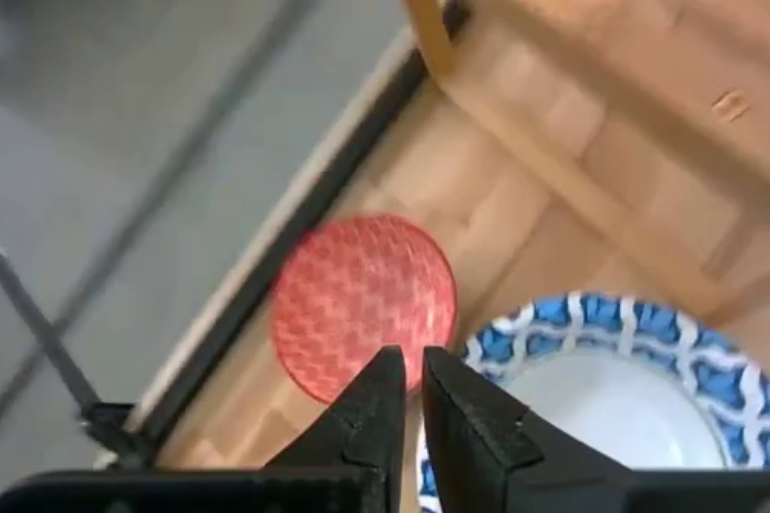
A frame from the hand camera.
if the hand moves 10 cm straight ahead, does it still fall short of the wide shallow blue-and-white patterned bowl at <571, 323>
Yes.

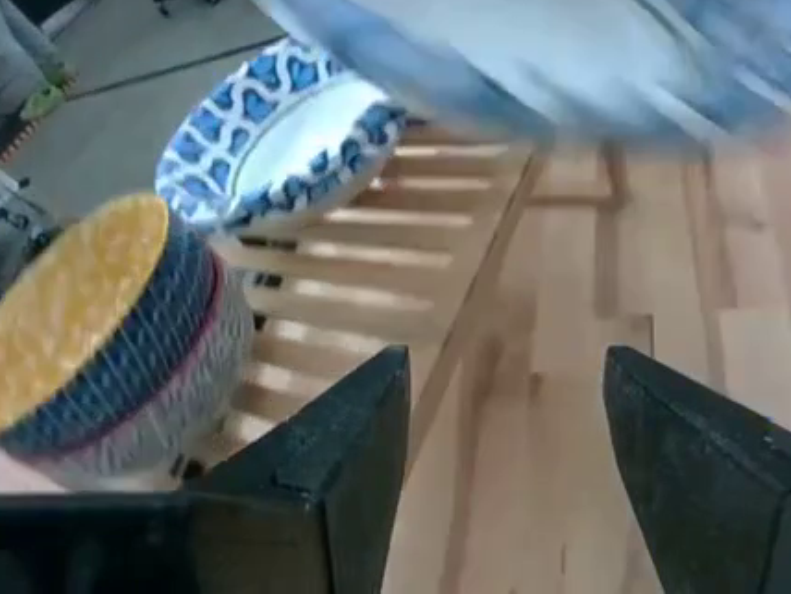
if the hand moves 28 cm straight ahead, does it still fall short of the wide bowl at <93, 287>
No.

